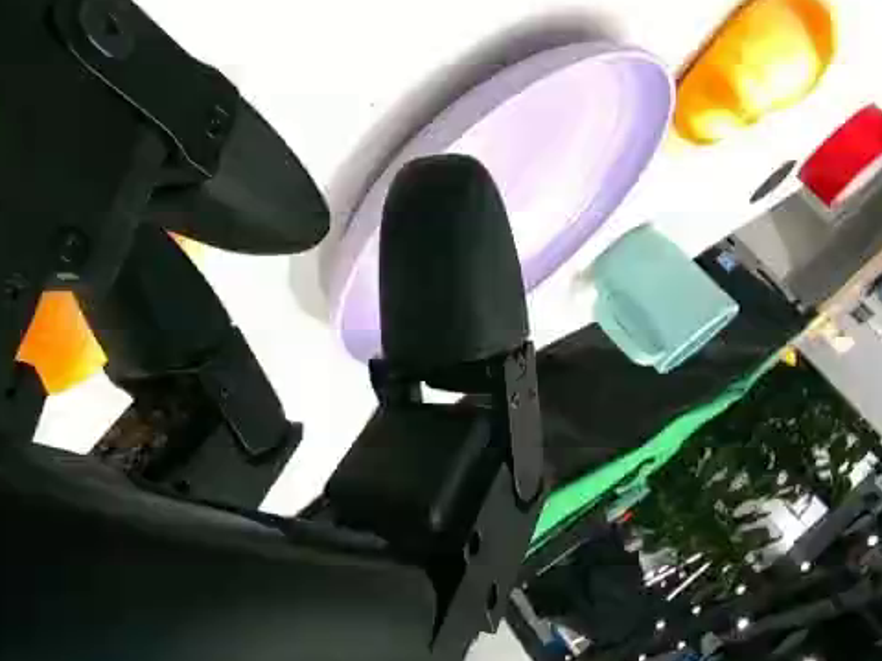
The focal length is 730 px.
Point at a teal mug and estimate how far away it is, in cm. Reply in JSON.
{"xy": [663, 299], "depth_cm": 52.7}
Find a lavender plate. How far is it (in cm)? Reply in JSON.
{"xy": [558, 131], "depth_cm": 34.3}
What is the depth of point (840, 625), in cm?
393.7
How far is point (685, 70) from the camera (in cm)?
38.1
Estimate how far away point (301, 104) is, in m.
0.22
